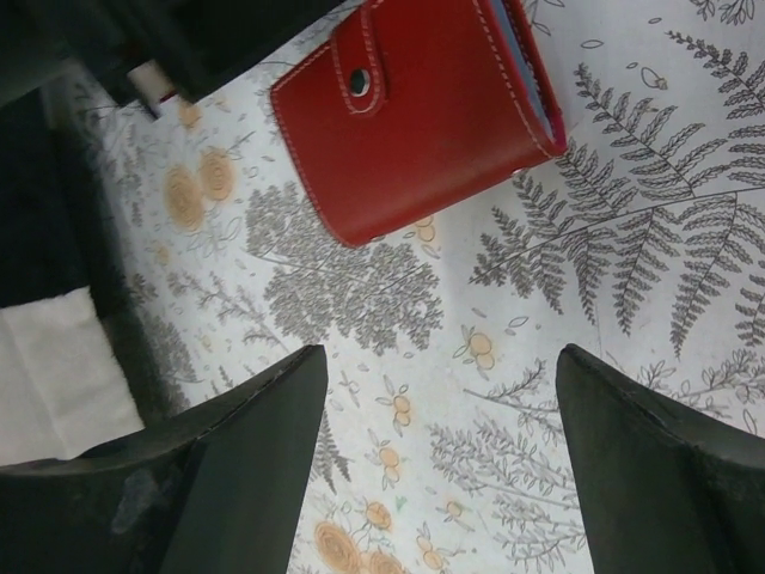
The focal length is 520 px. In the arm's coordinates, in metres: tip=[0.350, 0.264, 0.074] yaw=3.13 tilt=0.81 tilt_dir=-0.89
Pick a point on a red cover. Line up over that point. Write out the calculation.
Red cover: pixel (401, 148)
Where the gripper would land: (534, 299)
Error right in the picture ~ -0.044 m
Error up in the picture ~ 0.057 m
Picture right, in the arm's axes = (cos(yaw), sin(yaw)) = (cos(3.13), sin(3.13)) = (-1.000, 0.012)
Picture up, in the arm's axes = (-sin(yaw), cos(yaw)) = (-0.012, -1.000)
Move = error right * picture right + error up * picture up = -0.044 * (-1.000, 0.012) + 0.057 * (-0.012, -1.000) = (0.043, -0.058) m
Goal = tip + move = (0.350, 0.264) + (0.043, -0.058) = (0.393, 0.206) m
Length of the move = sqrt(0.043**2 + (-0.058)**2) = 0.072 m
Already lined up (within 0.02 m)? 0.072 >= 0.02, so no
